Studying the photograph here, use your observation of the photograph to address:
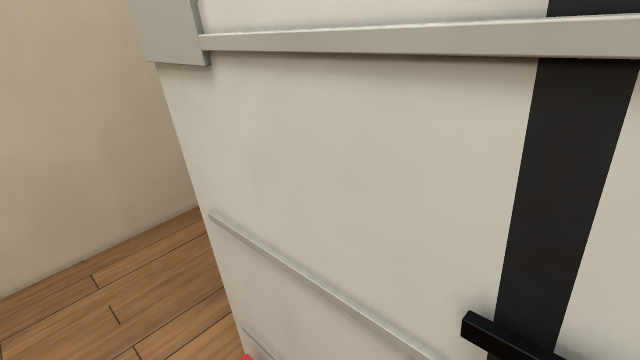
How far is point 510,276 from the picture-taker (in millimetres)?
274

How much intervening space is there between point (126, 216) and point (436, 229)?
1674 millimetres

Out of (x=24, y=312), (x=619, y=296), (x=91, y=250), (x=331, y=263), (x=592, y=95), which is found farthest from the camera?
(x=91, y=250)

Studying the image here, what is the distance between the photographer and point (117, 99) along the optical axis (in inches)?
58.29

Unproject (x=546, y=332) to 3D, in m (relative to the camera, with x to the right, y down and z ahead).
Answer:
(0.177, 0.119, 0.270)

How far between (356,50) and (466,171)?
130 mm

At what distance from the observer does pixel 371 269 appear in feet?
1.311

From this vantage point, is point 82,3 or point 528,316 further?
point 82,3

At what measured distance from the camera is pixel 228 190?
60.4 cm

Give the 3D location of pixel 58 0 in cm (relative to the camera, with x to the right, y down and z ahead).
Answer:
(-95.6, -65.6, 126.5)

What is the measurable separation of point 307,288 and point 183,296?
0.930 m

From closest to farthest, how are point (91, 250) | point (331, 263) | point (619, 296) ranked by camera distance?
point (619, 296)
point (331, 263)
point (91, 250)

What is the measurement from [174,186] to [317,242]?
1494 mm

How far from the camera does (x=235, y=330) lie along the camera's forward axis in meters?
1.120

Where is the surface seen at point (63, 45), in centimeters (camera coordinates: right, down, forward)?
(-97.0, -50.8, 130.8)

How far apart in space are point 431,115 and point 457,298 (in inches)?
6.88

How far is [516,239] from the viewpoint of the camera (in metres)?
0.258

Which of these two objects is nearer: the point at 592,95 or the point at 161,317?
the point at 592,95

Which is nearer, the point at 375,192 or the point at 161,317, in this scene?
the point at 375,192

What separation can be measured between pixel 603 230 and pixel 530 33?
5.08 inches

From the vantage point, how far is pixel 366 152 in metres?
0.332

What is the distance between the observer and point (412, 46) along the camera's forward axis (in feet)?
0.808

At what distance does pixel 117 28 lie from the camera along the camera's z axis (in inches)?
55.70
